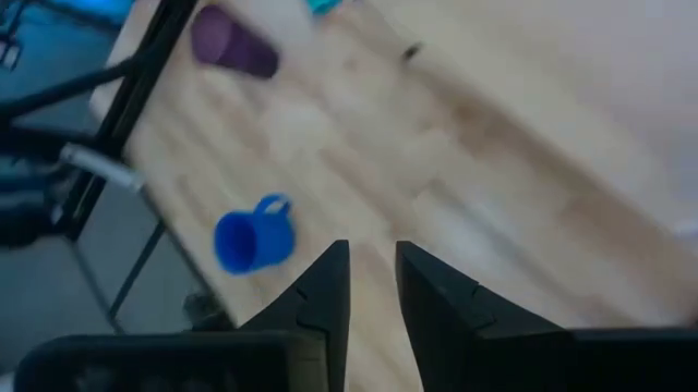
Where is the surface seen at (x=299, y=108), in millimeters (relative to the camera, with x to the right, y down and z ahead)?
(-73, -137, 551)

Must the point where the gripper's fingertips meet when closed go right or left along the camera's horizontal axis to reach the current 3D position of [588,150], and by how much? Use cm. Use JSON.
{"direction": "right", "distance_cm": 15.8}

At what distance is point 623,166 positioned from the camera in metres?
0.234

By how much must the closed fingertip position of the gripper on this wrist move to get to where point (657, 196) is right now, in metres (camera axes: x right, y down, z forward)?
(0.188, -0.019, 0.115)

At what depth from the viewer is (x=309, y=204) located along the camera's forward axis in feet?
1.764

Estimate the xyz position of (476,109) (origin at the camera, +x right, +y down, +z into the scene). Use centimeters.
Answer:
(15.6, -10.5, 42.6)

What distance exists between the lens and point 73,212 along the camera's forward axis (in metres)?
0.847

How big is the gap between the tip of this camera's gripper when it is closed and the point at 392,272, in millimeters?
374

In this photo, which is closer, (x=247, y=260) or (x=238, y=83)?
(x=247, y=260)

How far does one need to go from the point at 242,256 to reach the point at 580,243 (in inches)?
16.99

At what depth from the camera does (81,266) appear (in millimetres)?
2375

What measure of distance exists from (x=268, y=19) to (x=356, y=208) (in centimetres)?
35.2

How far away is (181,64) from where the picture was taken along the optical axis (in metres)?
0.693

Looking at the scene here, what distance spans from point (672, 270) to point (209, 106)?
0.684 m

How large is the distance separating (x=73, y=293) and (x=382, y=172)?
2812 millimetres

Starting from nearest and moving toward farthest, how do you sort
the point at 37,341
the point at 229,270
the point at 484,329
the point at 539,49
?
the point at 484,329 → the point at 539,49 → the point at 229,270 → the point at 37,341

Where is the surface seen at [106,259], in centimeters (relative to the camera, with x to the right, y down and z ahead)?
(-151.5, 39.9, 222.5)

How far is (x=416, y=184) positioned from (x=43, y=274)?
3298 millimetres

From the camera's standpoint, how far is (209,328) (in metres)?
0.586

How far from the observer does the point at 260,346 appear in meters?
0.035

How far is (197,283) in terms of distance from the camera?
25.44 inches

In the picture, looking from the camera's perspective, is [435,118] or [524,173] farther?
[435,118]

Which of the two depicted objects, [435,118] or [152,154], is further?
[152,154]

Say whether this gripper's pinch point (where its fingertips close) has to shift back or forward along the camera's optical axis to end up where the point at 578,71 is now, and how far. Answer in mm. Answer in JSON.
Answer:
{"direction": "forward", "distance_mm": 141}

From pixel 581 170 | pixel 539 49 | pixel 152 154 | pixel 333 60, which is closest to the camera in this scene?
pixel 539 49

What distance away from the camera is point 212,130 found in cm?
64.4

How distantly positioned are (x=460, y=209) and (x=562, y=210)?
10.7 cm
